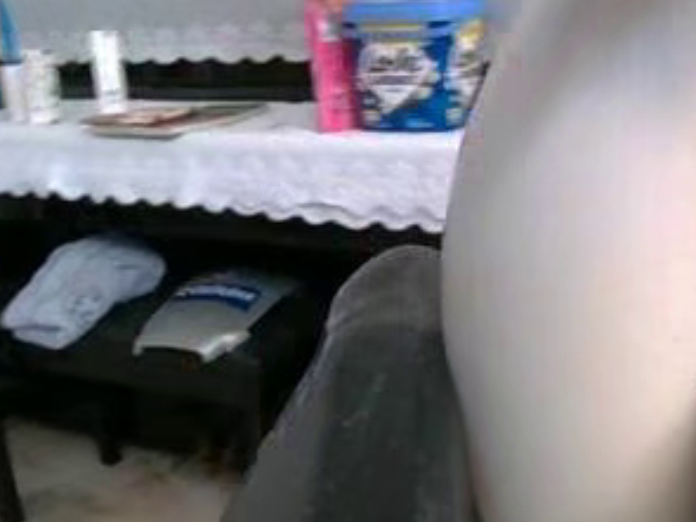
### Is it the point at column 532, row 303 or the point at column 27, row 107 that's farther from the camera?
Looks like the point at column 27, row 107.

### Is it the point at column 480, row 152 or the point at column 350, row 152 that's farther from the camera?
Looks like the point at column 350, row 152.

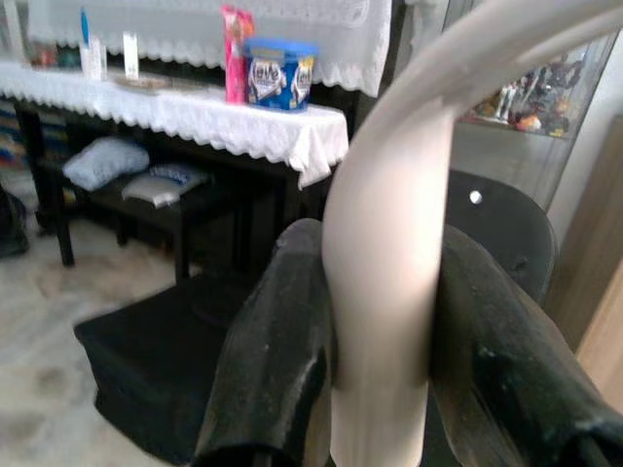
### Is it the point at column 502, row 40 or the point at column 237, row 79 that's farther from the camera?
Looks like the point at column 237, row 79.

